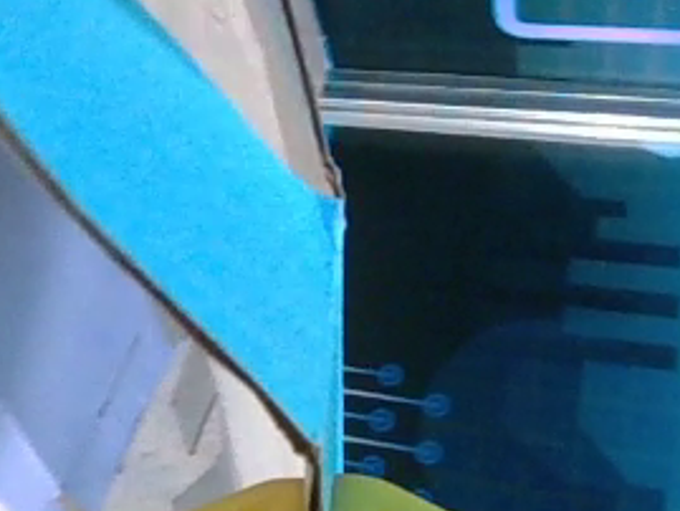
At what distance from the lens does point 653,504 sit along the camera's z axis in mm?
699

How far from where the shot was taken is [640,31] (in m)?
0.774

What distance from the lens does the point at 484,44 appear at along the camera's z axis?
826mm

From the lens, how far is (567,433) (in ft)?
2.407

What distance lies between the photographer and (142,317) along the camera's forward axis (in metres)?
0.523

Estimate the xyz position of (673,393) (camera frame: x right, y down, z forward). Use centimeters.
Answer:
(24.3, 9.9, 73.5)

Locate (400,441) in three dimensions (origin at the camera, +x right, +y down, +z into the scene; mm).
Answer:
(45, 137, 750)

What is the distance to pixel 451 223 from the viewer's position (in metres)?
0.837

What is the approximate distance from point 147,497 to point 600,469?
12.92 inches

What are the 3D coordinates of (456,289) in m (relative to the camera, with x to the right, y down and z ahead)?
(0.093, 0.026, 0.805)

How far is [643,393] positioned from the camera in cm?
73.9

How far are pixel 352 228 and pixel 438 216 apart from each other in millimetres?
74

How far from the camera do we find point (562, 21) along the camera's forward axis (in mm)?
783

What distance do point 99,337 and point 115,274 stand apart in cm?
3.2

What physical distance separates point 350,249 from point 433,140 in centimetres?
13.0

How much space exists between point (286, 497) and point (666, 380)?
701 millimetres

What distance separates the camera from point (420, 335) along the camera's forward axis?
2.596 ft

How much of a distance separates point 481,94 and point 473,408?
272 millimetres
